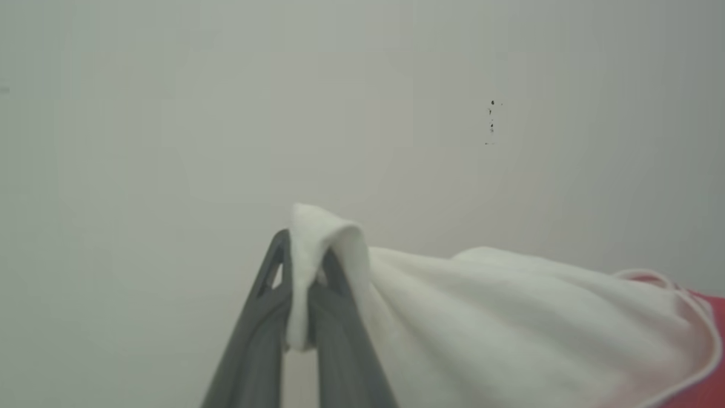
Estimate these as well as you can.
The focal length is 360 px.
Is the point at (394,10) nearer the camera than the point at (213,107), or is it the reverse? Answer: The point at (213,107)
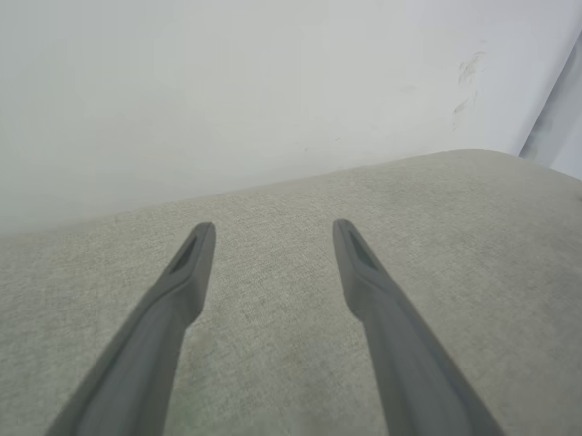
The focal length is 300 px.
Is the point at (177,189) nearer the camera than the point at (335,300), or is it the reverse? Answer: The point at (335,300)
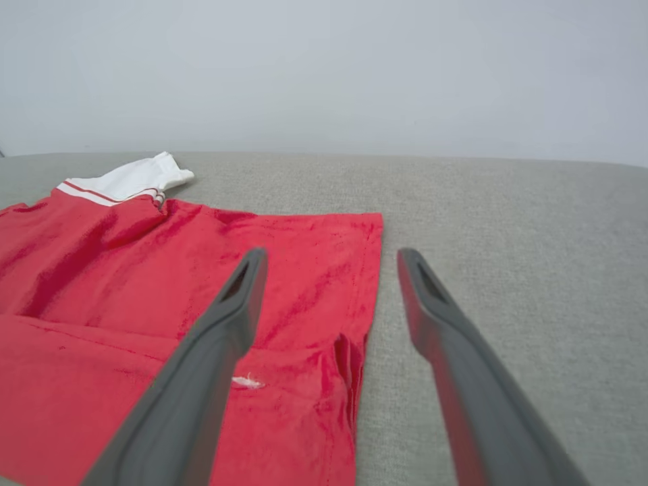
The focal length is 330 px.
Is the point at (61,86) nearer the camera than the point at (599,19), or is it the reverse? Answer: The point at (599,19)
